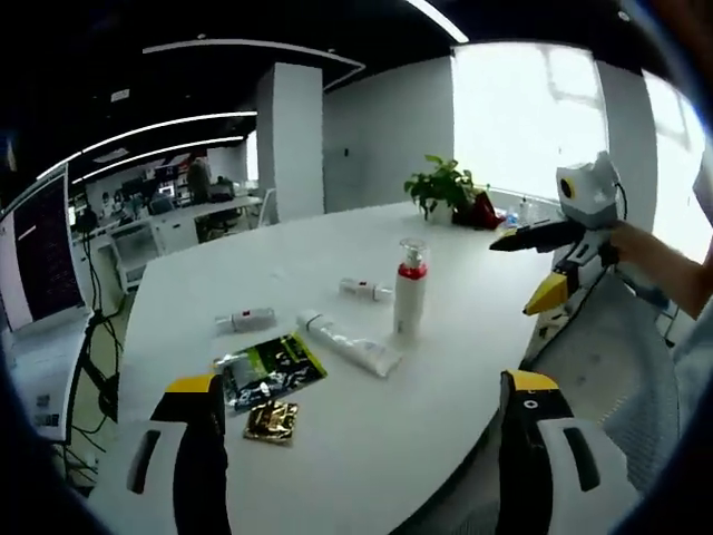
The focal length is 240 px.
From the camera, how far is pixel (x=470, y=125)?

around 202.9 cm

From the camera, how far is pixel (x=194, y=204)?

around 286.9 cm

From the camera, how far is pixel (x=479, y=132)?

around 199.0 cm

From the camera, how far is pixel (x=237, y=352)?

around 33.8 cm

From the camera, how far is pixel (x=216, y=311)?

around 45.0 cm

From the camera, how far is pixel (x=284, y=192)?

around 274.7 cm

